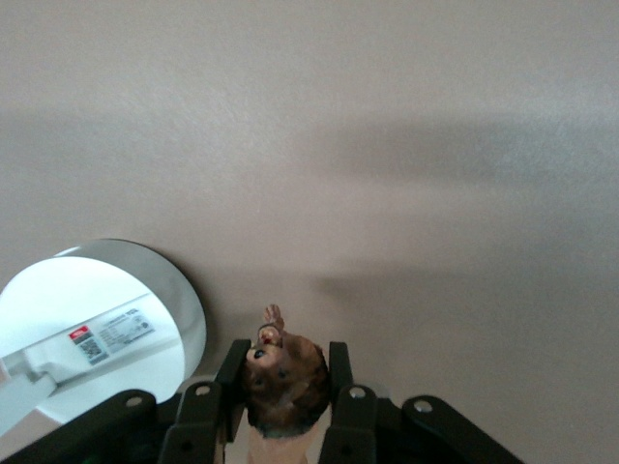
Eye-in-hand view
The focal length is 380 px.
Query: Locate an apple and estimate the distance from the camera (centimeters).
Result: Not in view
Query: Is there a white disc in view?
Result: Yes
